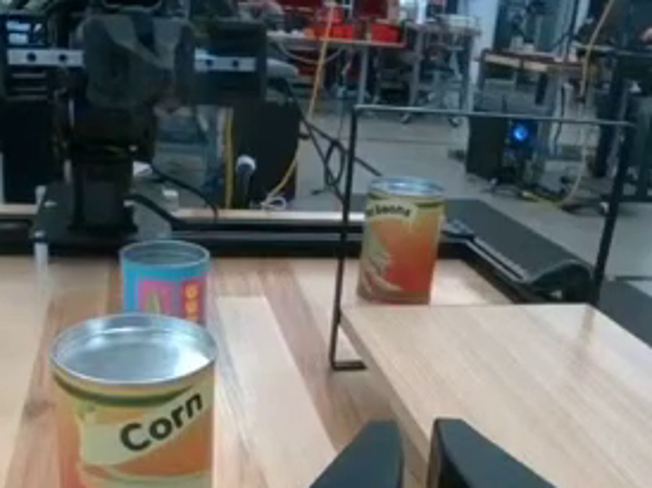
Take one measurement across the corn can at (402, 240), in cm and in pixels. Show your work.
Actual size ≈ 6.0 cm
Edge pixels: (364, 237), (435, 244)
Apparent size = sqrt((435 - 364)^2 + (244 - 237)^2) = 71 px
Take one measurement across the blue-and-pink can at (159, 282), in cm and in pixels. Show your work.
Actual size ≈ 4.6 cm
Edge pixels: (122, 282), (205, 282)
Apparent size = 205 - 122 = 83 px
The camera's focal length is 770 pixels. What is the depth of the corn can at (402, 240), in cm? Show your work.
Distance = focal length * actual size / apparent size = 770 * 6.0 / 71 = 65.1 cm
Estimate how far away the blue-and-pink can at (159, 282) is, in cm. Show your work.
Distance = focal length * actual size / apparent size = 770 * 4.6 / 83 = 42.7 cm
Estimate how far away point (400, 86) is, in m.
5.01
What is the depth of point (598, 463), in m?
0.37
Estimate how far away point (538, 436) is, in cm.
38.9
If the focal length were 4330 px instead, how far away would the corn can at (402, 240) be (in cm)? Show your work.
Distance = focal length * actual size / apparent size = 4330 * 6.0 / 71 = 365.9 cm
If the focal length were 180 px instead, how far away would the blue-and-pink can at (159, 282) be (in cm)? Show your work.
Distance = focal length * actual size / apparent size = 180 * 4.6 / 83 = 10.0 cm
